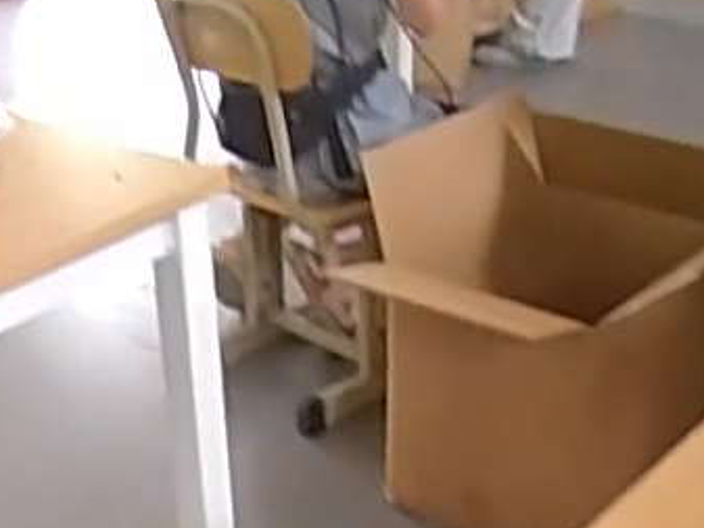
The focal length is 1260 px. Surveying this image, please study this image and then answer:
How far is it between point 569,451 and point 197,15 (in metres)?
0.811

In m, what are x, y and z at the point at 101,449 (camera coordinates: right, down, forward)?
(-0.433, 0.321, 2.145)

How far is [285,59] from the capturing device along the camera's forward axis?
5.852ft

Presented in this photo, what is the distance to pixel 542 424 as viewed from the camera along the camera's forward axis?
1647 mm

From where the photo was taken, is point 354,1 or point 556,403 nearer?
point 556,403

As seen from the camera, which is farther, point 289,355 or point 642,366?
point 289,355

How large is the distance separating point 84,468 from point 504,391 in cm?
83.3

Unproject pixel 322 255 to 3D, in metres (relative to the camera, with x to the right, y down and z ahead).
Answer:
(-0.050, -0.014, 2.151)

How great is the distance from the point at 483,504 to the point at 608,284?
1.496ft

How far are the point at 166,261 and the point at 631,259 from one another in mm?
1039

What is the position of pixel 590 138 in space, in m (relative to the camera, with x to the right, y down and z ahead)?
(0.352, -0.186, 1.898)

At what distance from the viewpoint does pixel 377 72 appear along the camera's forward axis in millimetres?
1922

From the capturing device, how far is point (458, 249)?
183.8cm

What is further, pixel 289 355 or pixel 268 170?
pixel 289 355

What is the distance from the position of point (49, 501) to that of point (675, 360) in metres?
1.074

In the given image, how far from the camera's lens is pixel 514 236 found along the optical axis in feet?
6.580

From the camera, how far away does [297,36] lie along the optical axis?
1.775 m

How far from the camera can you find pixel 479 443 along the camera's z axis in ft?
5.632

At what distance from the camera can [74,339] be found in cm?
212.6

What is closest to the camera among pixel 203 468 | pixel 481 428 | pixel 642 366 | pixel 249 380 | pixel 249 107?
pixel 203 468

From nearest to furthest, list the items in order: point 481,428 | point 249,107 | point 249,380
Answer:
point 481,428
point 249,107
point 249,380

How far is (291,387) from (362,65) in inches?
26.43

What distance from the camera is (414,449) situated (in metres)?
1.791
